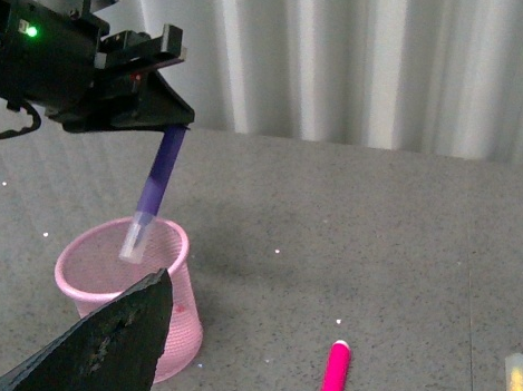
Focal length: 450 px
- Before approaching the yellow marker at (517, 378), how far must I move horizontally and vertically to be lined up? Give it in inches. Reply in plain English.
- Move 5.5 in to the right and 8.3 in down.
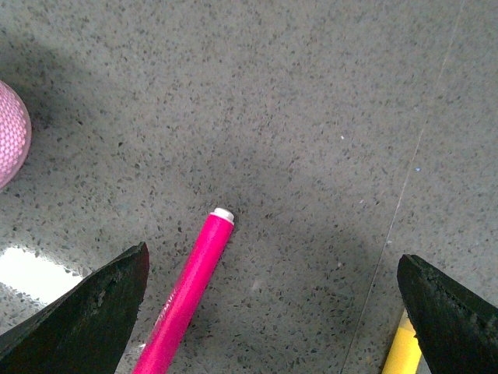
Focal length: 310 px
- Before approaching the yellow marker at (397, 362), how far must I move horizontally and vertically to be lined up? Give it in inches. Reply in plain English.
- Move 3.0 in to the right and 4.0 in down.
